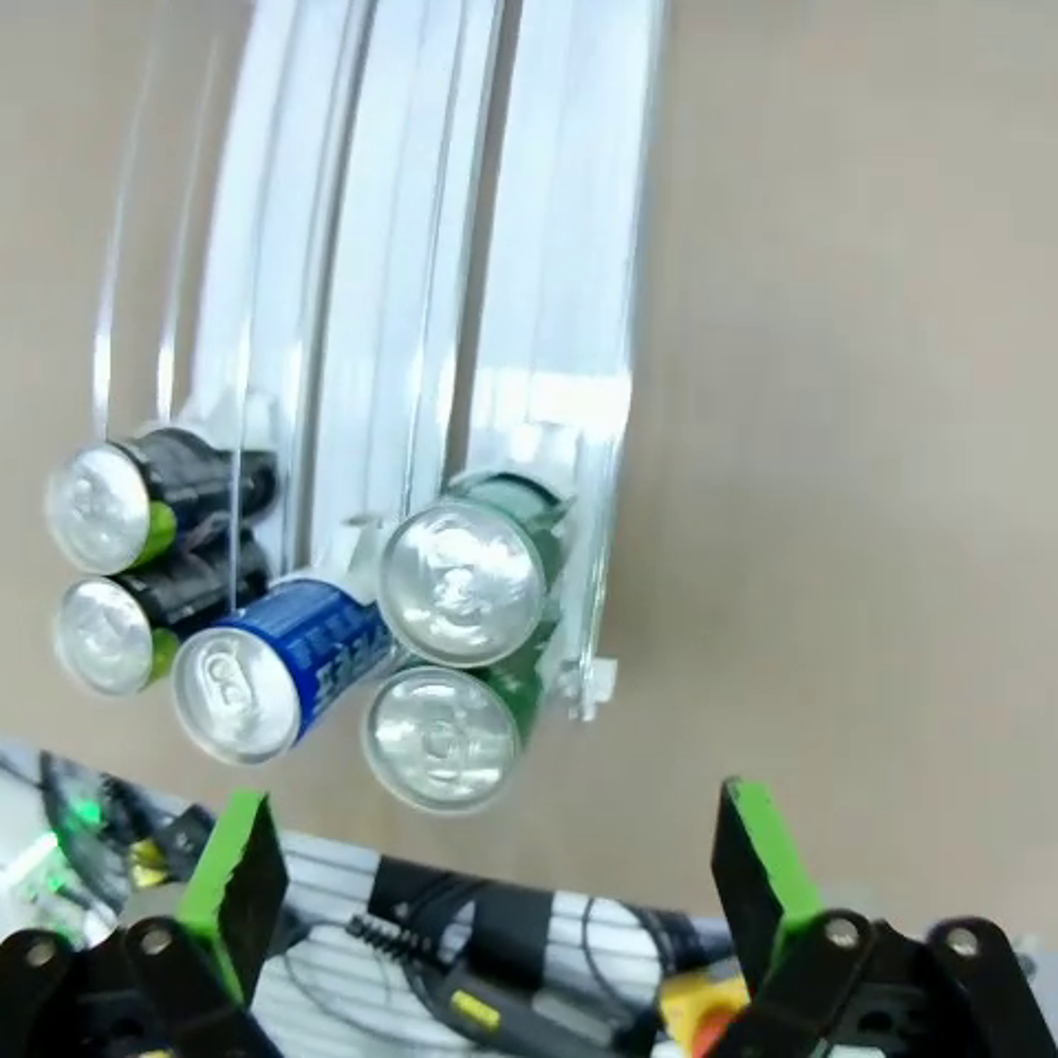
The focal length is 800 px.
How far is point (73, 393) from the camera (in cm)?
41.4
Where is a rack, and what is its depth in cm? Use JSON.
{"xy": [406, 329], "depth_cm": 36.5}
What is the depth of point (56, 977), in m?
0.077
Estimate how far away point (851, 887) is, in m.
0.381
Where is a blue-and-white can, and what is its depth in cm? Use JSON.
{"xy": [263, 673], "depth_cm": 25.7}
